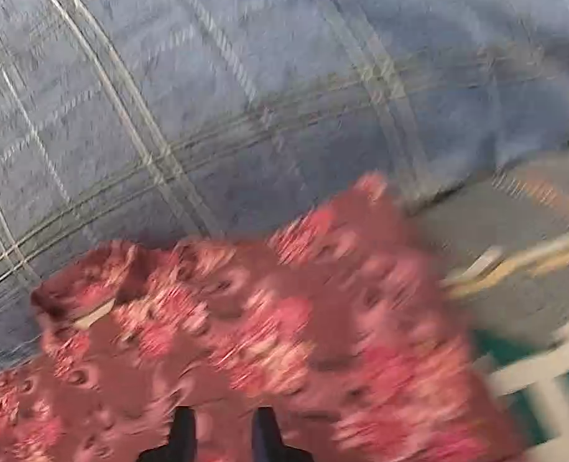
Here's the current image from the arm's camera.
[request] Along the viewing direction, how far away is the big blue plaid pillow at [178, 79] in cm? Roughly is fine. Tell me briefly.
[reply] Roughly 24 centimeters.
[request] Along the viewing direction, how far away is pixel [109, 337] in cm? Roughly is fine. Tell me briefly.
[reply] Roughly 22 centimeters.
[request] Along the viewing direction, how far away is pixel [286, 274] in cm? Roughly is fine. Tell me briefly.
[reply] Roughly 21 centimeters.
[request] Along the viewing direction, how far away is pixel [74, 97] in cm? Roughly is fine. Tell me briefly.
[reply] Roughly 23 centimeters.
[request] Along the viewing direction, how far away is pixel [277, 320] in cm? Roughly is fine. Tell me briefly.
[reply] Roughly 19 centimeters.
